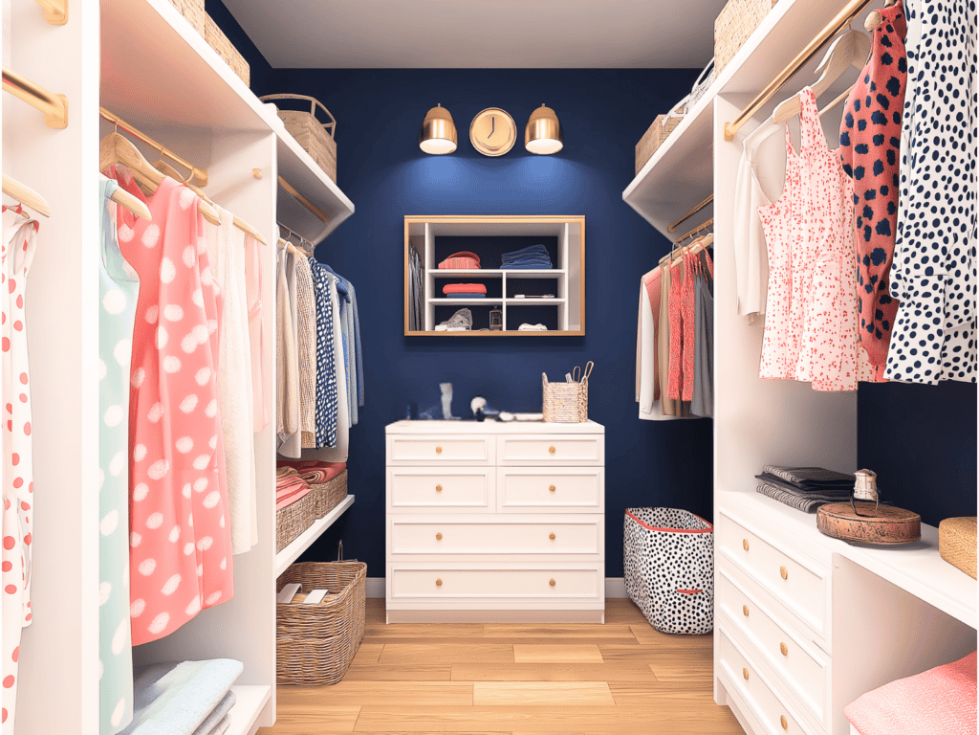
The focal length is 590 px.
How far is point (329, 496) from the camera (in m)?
2.711
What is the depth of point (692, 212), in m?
2.838
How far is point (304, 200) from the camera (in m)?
2.705
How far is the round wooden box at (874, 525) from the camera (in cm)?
137.5
